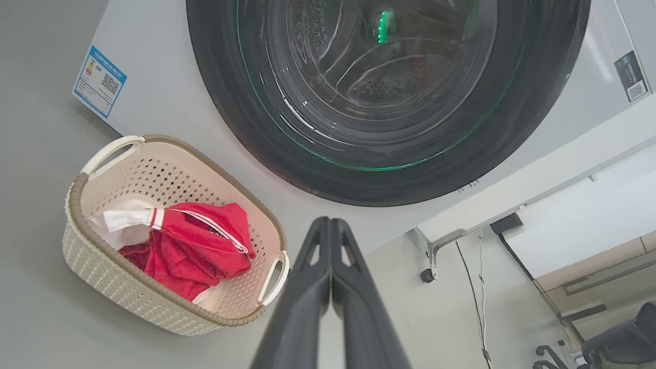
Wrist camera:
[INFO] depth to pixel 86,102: 49.5 cm
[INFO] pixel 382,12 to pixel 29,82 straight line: 51.6 cm
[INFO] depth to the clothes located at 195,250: 41.3 cm
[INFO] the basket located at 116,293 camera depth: 36.6 cm
